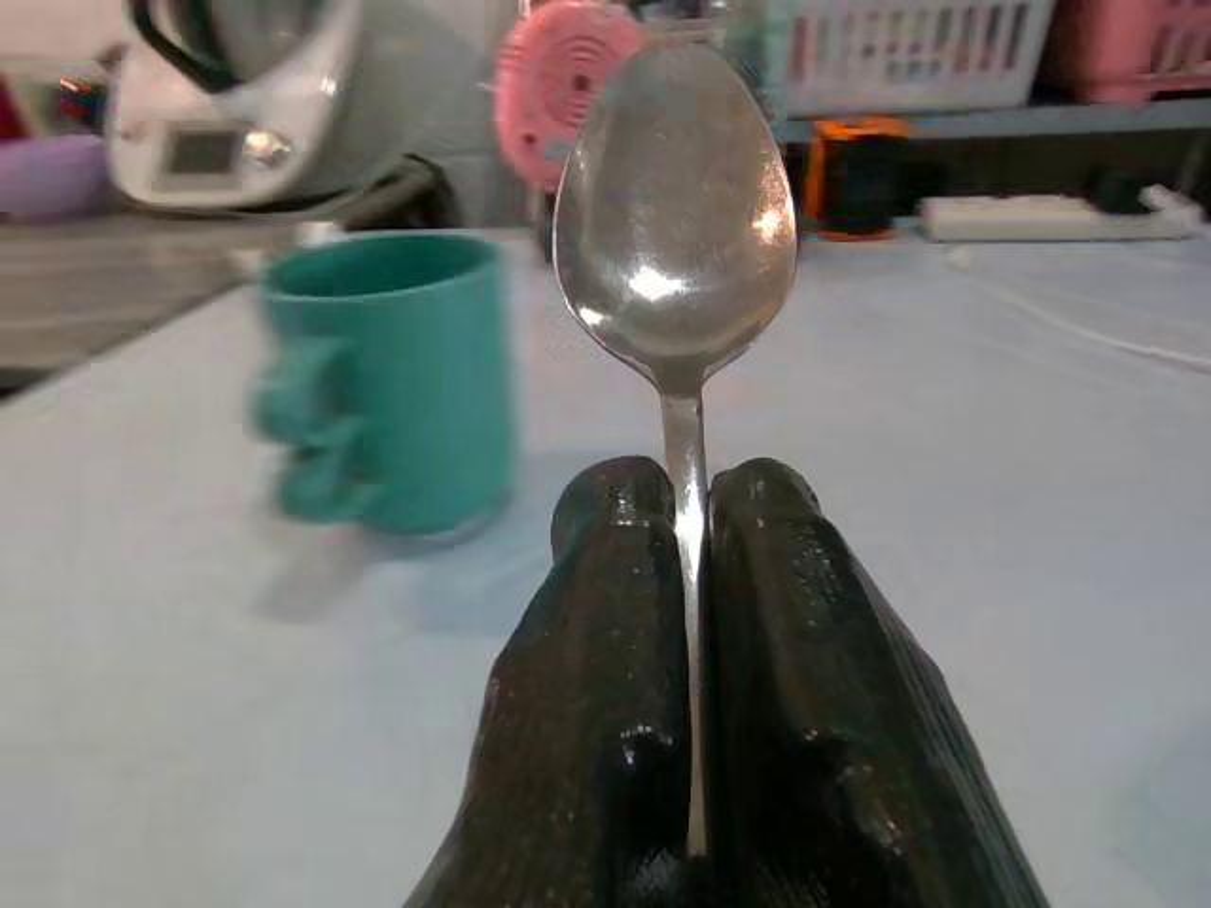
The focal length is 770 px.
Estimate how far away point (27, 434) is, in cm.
38.5
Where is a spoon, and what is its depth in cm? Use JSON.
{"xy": [676, 209], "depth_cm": 12.5}
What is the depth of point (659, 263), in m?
0.123
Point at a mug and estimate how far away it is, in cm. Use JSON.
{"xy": [386, 400], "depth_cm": 23.2}
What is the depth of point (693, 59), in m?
0.132
